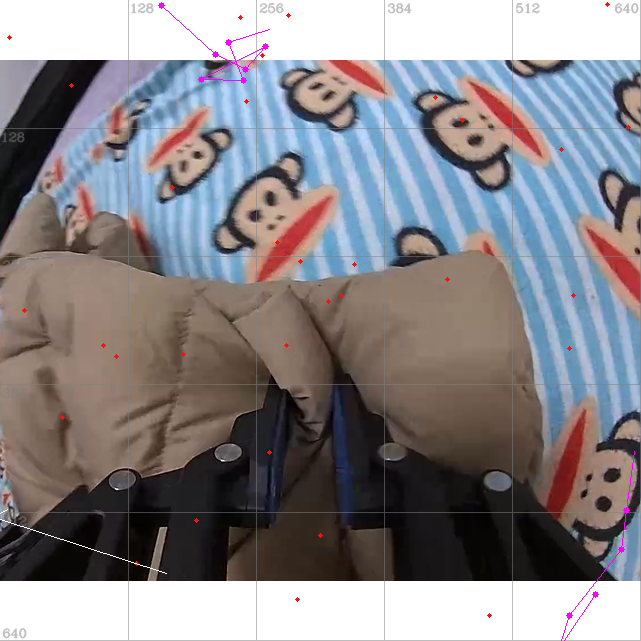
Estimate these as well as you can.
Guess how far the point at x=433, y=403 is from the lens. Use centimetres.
Depth: 10.5 centimetres.
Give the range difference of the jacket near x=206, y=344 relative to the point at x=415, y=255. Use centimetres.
Estimated -5.3 centimetres.
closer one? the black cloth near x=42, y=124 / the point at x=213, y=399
That would be the point at x=213, y=399.
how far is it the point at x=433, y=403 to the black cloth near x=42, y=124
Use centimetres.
Around 62.1 centimetres.
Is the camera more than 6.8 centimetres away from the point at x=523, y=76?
Yes.
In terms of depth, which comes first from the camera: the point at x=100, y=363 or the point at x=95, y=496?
The point at x=95, y=496, I think.
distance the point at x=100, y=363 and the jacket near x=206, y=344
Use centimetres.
It's about 4.9 centimetres.
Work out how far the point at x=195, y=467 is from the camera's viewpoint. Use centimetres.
The point at x=195, y=467 sits about 7.1 centimetres away.
